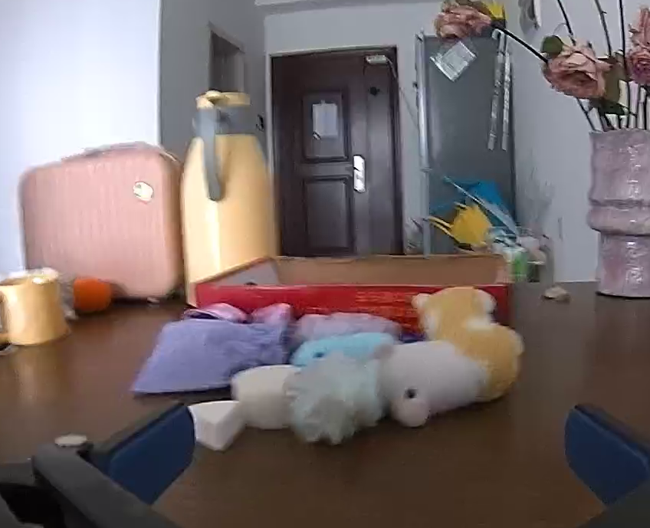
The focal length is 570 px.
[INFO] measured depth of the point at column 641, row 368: 0.45 metres.
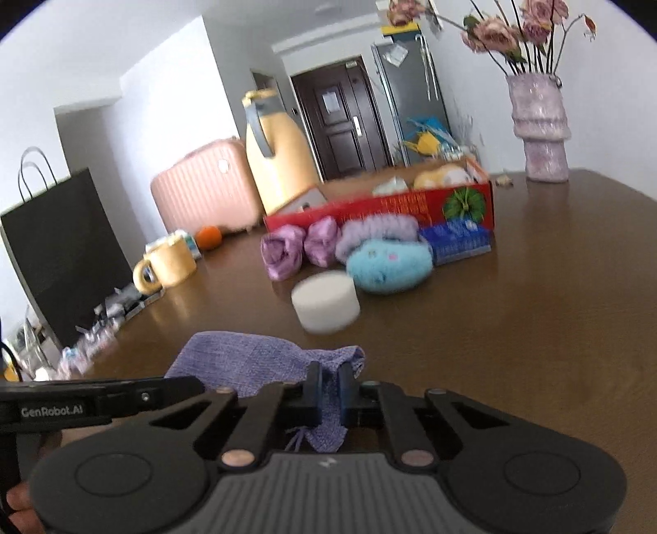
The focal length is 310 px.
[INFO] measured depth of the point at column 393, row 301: 0.29 metres.
